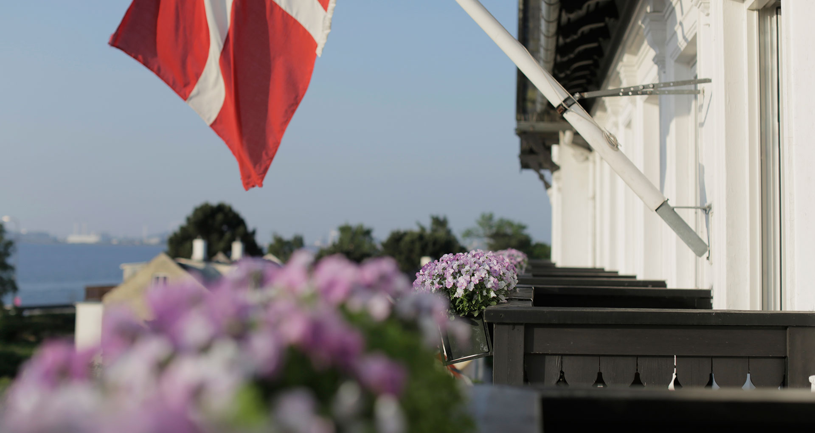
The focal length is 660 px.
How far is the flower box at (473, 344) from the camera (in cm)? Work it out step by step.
Endpoints: (442, 344), (489, 334)
Actual span ≈ 26.7 cm
Span in the image = √((489 - 442)² + (344 - 334)²) = 48 px
Distance = focal length · actual span / span in the image = 660 · 26.7 / 48 = 367.1 cm
